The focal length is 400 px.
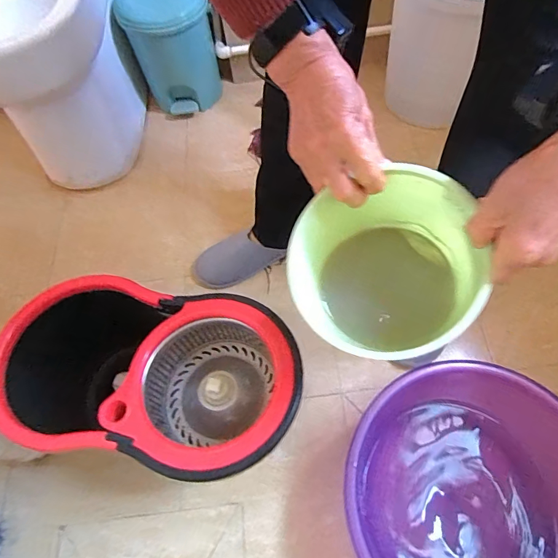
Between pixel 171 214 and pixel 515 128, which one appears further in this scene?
pixel 171 214

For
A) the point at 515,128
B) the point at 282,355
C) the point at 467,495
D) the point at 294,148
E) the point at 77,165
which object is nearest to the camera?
the point at 294,148

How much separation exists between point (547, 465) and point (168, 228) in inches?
34.30

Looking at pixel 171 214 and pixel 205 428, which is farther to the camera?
pixel 171 214

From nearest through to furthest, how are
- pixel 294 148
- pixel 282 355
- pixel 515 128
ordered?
1. pixel 294 148
2. pixel 515 128
3. pixel 282 355

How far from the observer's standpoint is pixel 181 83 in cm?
108.2

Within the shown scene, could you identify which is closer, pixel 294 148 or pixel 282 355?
pixel 294 148

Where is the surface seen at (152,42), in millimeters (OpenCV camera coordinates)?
(-302, -571, 1012)

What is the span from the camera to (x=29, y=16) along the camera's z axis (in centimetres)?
79.4

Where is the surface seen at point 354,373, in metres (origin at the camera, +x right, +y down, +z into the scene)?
(0.146, 0.181, 0.753)

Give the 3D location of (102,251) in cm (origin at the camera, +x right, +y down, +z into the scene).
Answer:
(-39.0, -6.0, 92.4)

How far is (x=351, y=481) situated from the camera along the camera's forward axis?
1.777ft

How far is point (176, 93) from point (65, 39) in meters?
0.295

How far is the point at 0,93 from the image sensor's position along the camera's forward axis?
31.34 inches

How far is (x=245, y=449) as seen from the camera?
496mm

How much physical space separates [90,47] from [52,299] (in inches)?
22.65

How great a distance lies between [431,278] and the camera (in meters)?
0.496

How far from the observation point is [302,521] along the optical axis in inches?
25.01

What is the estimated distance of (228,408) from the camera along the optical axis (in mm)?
598

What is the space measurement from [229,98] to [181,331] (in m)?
0.779

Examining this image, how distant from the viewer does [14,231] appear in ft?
3.124

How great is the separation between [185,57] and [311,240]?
862mm

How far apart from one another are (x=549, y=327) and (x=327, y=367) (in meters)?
0.454
